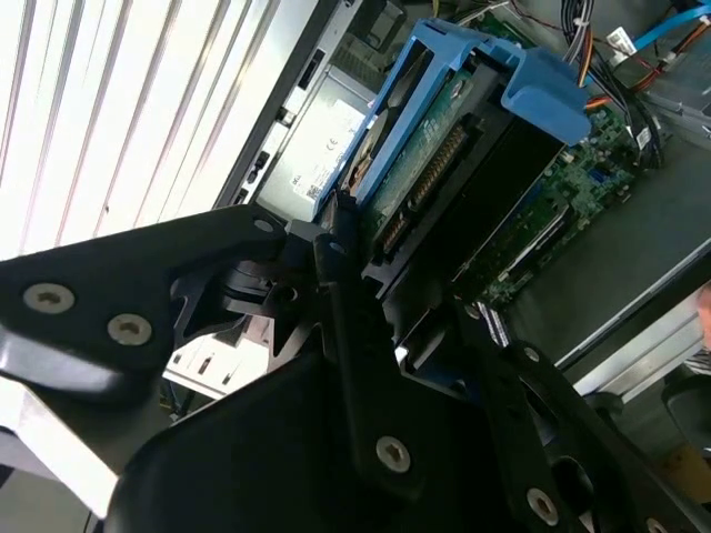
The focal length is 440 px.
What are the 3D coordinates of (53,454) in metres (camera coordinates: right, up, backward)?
(-0.044, -0.028, -0.064)

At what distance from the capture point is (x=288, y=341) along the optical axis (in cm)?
10.3

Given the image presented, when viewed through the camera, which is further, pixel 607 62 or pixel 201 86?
pixel 201 86

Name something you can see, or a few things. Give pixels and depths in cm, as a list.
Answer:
- blue side rails (533, 82): 10.1 cm

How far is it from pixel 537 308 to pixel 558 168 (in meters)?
0.16

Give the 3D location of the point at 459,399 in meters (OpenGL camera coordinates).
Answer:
(0.022, -0.028, -0.091)

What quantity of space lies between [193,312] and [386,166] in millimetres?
84

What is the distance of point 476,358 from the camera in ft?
0.33

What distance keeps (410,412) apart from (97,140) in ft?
1.74

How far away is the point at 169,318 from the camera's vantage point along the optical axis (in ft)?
0.24

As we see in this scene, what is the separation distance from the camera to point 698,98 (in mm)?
314

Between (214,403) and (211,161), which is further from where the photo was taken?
(211,161)

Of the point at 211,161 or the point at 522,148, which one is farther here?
the point at 211,161

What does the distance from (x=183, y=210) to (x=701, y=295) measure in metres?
0.66

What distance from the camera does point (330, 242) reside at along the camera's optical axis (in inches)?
4.74

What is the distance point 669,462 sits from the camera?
2.05 metres

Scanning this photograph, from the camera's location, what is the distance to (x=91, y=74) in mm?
450

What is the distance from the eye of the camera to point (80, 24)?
0.42 metres
